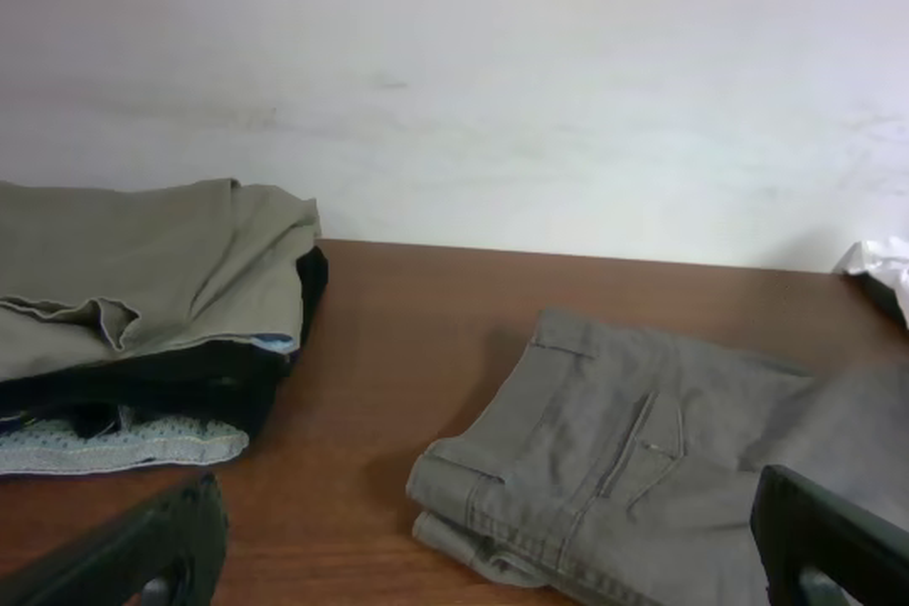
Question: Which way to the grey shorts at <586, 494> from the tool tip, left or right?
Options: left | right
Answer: right

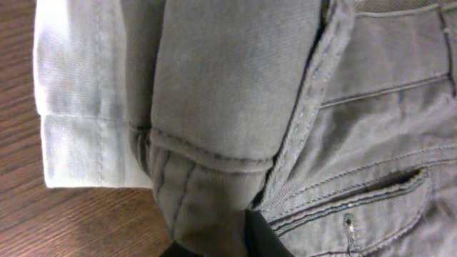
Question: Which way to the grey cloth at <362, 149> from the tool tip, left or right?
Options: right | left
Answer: right

